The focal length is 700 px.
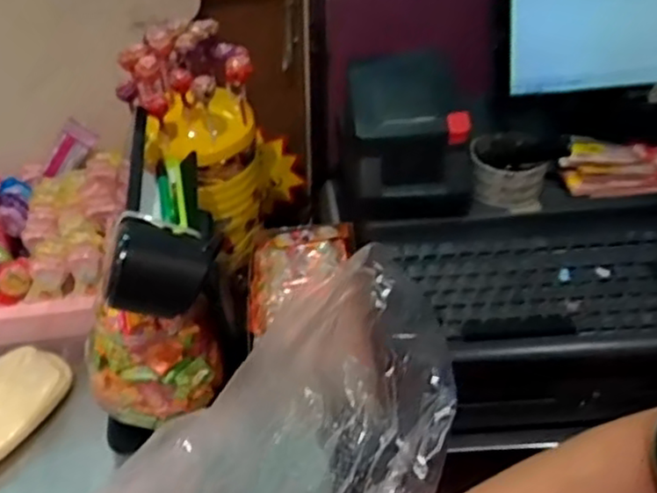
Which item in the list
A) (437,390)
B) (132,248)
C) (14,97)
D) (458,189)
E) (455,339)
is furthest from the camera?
(14,97)

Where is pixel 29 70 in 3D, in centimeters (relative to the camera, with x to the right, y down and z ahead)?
(-37.2, -21.9, 84.8)

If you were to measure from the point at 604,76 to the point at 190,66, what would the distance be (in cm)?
42.2

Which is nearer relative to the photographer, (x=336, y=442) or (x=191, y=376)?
(x=336, y=442)

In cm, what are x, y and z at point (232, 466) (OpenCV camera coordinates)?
(-6.2, 14.0, 44.0)

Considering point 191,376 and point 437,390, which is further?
point 191,376

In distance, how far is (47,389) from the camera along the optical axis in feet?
2.521

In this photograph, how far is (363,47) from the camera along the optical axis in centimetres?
108.8

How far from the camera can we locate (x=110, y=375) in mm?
667

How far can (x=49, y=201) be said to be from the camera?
0.822 m

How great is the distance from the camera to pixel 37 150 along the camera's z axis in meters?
0.892

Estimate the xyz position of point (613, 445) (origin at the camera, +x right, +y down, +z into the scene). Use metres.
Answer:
(0.176, 0.125, 0.458)

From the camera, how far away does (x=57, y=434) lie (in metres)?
0.742

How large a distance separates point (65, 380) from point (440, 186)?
47.3 cm

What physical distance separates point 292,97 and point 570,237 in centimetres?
38.2

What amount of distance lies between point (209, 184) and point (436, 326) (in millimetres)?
301

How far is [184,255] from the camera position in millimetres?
576

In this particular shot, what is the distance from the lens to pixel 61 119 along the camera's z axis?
883mm

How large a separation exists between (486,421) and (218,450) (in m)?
0.373

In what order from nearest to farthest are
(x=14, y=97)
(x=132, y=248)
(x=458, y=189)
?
(x=132, y=248) → (x=458, y=189) → (x=14, y=97)

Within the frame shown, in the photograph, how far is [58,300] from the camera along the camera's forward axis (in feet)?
2.705

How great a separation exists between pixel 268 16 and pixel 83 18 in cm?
22.0

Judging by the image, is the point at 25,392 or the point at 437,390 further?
the point at 25,392
